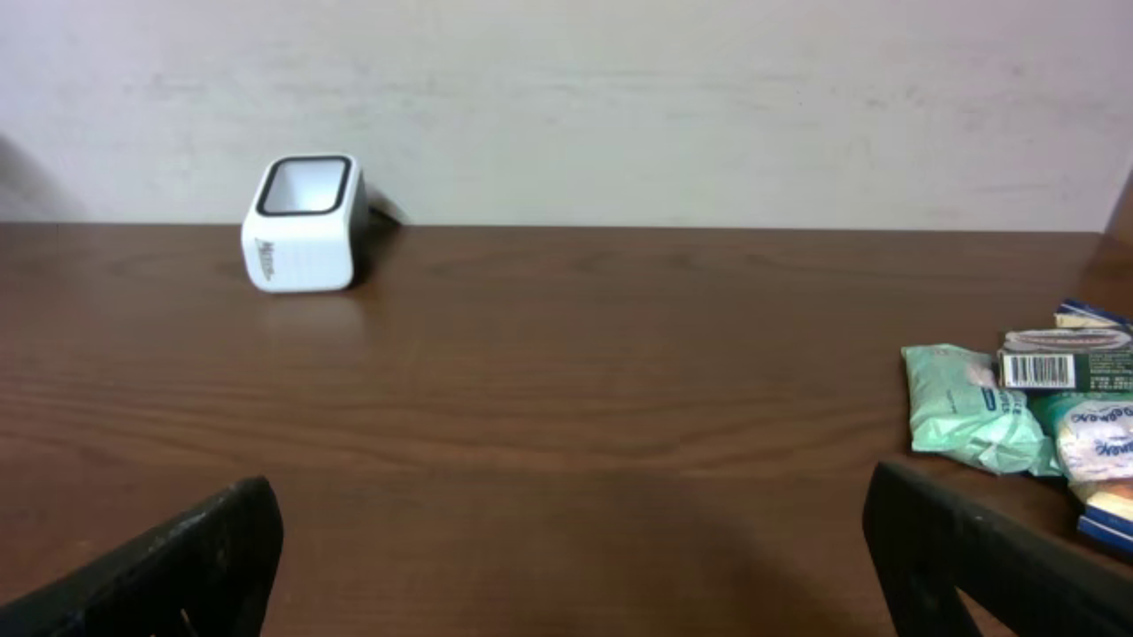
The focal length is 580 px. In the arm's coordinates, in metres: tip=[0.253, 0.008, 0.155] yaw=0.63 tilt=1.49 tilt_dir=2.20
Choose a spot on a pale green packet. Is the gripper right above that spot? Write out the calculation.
Pale green packet: at (974, 423)
Where the gripper would land: below the image
Error right in the image ≈ 0.225 m
Error up in the image ≈ 0.180 m
Image right, in the arm's axes = (cos(yaw), sin(yaw)) = (cos(0.63), sin(0.63)) = (0.808, 0.589)
Image up, in the arm's axes = (-sin(yaw), cos(yaw)) = (-0.589, 0.808)
Move = error right × image right + error up × image up = 0.225 × (0.808, 0.589) + 0.180 × (-0.589, 0.808) = (0.076, 0.278) m
Target = tip + move = (0.253, 0.008) + (0.076, 0.278) = (0.329, 0.286) m
Length of the move = √(0.076² + 0.278²) = 0.288 m
Lined up (within 0.02 m)? 0.288 ≥ 0.02, so no
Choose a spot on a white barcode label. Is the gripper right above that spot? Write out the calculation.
White barcode label: at (1040, 370)
Where the gripper would land: below the image
Error right in the image ≈ 0.271 m
Error up in the image ≈ 0.203 m
Image right, in the arm's axes = (cos(yaw), sin(yaw)) = (cos(0.63), sin(0.63)) = (0.808, 0.589)
Image up, in the arm's axes = (-sin(yaw), cos(yaw)) = (-0.589, 0.808)
Move = error right × image right + error up × image up = 0.271 × (0.808, 0.589) + 0.203 × (-0.589, 0.808) = (0.099, 0.324) m
Target = tip + move = (0.253, 0.008) + (0.099, 0.324) = (0.352, 0.332) m
Length of the move = √(0.099² + 0.324²) = 0.339 m
Lined up (within 0.02 m)? 0.339 ≥ 0.02, so no
